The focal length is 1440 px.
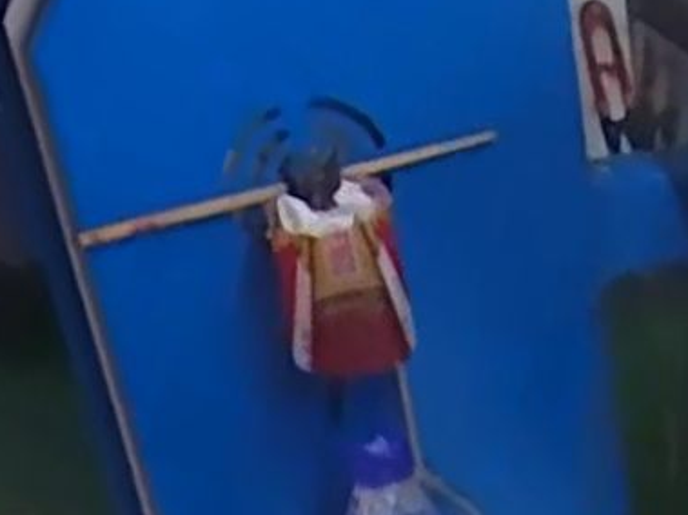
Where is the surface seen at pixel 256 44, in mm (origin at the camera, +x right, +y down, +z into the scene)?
(-60, -149, 1015)

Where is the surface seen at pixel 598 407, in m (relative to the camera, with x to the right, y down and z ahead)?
(0.161, 0.095, 0.900)

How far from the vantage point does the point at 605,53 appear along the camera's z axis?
805mm

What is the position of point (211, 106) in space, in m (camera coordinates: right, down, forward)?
(-0.097, -0.112, 1.075)

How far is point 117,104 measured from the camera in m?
1.106

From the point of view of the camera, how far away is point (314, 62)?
3.229 feet

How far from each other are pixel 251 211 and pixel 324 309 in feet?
0.275

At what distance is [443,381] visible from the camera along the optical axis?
0.927 metres

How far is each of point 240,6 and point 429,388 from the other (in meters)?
0.295

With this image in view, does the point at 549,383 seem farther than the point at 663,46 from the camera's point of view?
Yes

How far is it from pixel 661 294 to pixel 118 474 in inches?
13.85

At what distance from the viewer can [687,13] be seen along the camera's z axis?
816 mm

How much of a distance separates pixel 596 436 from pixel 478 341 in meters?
0.096

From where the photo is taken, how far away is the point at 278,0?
0.970 metres

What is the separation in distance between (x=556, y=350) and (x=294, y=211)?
24.2 centimetres

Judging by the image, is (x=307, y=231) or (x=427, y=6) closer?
(x=307, y=231)

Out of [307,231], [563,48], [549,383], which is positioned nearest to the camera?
[307,231]

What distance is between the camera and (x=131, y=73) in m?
1.081

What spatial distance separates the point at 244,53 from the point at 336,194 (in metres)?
0.299

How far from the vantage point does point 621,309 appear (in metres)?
0.866

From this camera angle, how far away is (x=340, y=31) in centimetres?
95.5

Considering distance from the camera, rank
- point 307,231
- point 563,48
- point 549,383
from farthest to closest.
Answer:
point 549,383
point 563,48
point 307,231
